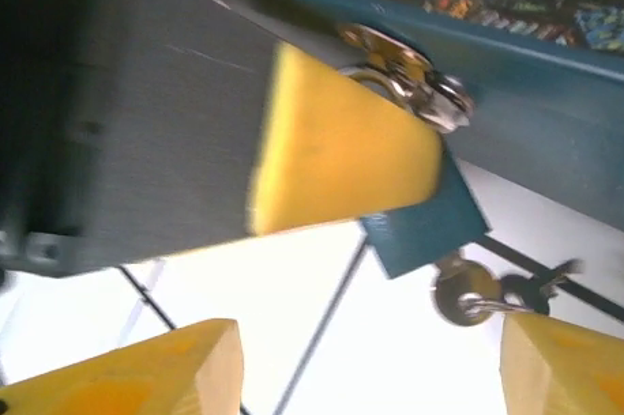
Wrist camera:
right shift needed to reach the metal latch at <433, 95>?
yes
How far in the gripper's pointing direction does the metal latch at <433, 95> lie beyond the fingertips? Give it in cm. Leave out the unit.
3.6
